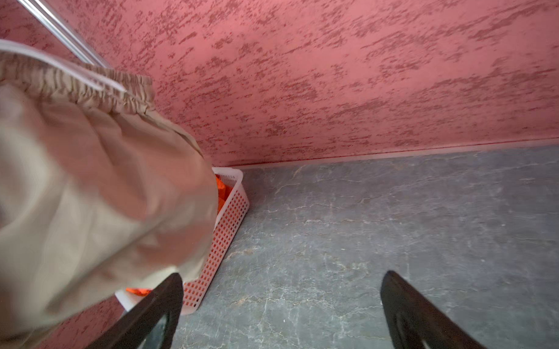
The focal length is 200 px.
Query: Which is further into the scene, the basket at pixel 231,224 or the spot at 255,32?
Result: the basket at pixel 231,224
